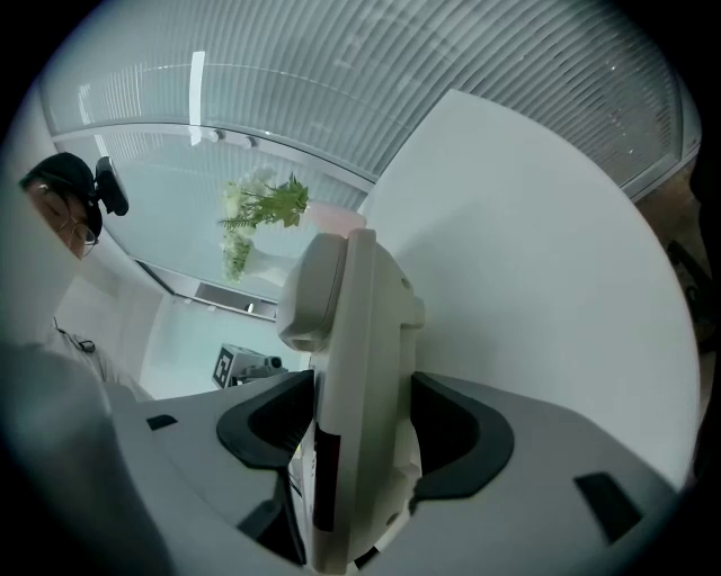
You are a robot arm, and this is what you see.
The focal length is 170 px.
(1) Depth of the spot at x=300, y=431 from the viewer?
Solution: around 7.9cm
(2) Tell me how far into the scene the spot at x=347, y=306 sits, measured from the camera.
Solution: around 7.7cm
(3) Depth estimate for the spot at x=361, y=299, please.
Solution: around 7.8cm
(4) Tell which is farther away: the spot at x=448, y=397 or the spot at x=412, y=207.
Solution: the spot at x=412, y=207
